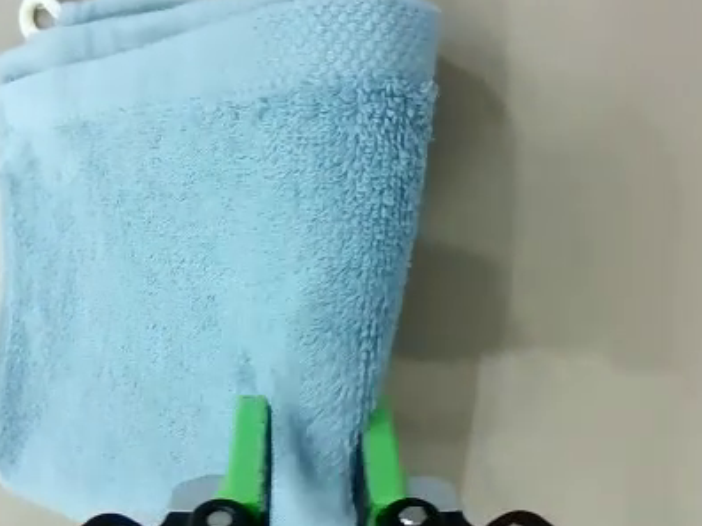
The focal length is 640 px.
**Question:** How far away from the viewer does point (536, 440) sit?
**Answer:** 185 mm

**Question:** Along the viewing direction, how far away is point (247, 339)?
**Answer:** 167 mm

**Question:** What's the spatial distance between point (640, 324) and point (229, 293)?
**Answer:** 114 mm

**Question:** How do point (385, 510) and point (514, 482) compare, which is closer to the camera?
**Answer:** point (385, 510)

